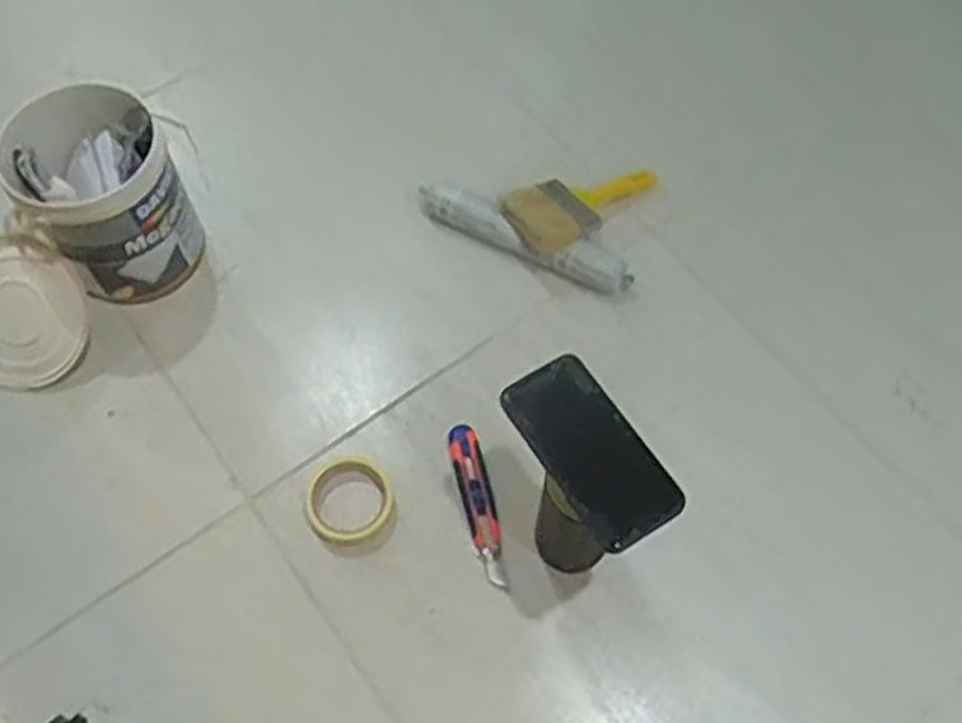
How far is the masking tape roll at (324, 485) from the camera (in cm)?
97.7
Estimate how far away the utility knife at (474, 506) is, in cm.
98.6
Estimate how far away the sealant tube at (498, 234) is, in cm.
109.7
